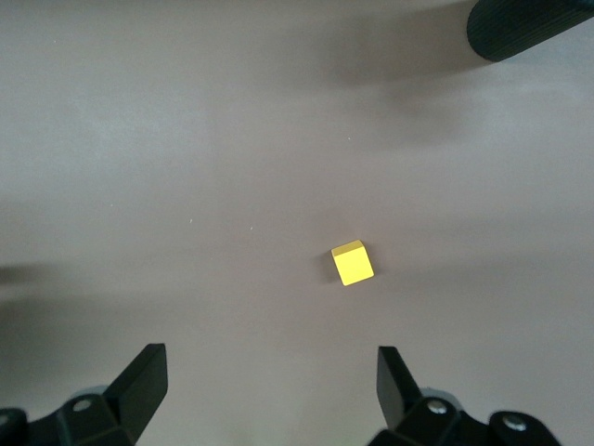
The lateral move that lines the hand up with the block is 9.6 centimeters to the right.
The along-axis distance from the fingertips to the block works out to 38.0 centimeters.
